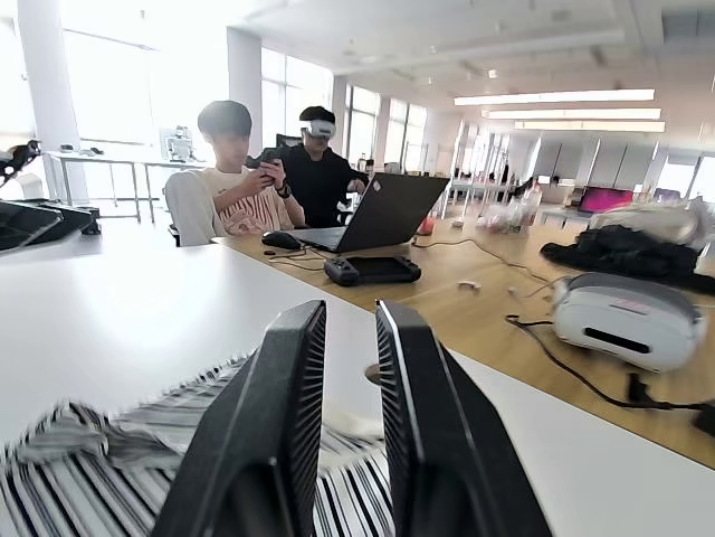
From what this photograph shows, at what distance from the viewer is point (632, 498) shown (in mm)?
262

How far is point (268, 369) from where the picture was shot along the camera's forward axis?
6.6cm

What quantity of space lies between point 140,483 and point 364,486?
0.521 feet

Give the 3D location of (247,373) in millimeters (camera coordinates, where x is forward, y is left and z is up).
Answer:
(66, 21, -16)

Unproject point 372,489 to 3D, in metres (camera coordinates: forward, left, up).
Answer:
(0.251, -0.013, -0.147)

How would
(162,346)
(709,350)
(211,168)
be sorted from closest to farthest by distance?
(162,346)
(709,350)
(211,168)

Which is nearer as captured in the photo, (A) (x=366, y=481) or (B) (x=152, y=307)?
(A) (x=366, y=481)

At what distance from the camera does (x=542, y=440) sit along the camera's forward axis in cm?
31.3

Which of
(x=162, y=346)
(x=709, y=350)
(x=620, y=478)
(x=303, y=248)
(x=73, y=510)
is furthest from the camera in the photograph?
(x=303, y=248)

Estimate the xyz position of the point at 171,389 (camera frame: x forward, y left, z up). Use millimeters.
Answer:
(333, 179, -98)

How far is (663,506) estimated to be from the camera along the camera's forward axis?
0.26 meters

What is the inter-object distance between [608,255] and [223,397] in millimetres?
1215

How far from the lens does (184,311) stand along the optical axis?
492 mm

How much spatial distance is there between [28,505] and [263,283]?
1.450ft

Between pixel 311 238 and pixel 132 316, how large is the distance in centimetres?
54.9

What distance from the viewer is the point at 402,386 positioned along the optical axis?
2.50 inches

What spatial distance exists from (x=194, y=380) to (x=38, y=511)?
0.15 metres

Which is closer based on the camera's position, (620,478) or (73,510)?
(73,510)

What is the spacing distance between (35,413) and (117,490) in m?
0.13

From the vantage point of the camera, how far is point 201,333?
0.43m

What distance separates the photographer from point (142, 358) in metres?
0.38

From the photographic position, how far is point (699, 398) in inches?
15.59

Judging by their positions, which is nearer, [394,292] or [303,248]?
[394,292]
